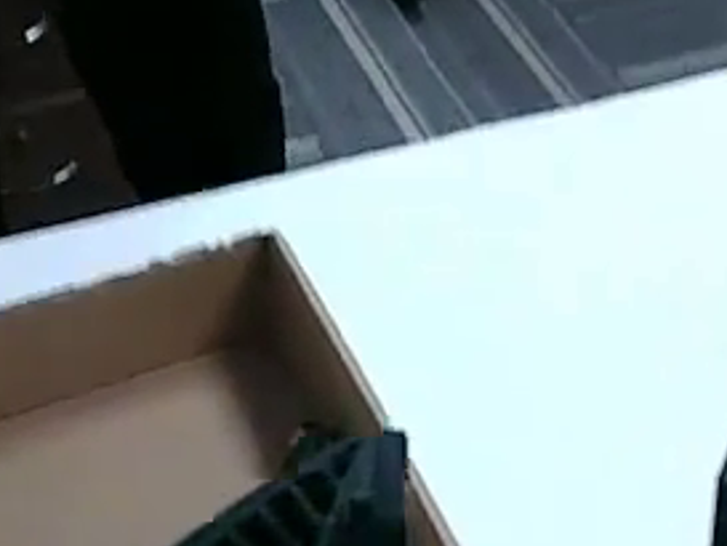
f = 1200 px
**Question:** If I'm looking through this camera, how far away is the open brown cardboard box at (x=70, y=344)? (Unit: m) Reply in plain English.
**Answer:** Roughly 0.448 metres from the viewpoint.

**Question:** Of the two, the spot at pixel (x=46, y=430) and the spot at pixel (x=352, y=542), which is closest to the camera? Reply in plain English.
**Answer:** I'd say the spot at pixel (x=352, y=542).

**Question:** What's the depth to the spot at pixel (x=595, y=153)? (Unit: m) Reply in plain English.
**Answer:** About 0.565 metres from the camera.

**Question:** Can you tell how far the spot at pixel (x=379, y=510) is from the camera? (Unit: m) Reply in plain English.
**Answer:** Its depth is about 0.121 metres.

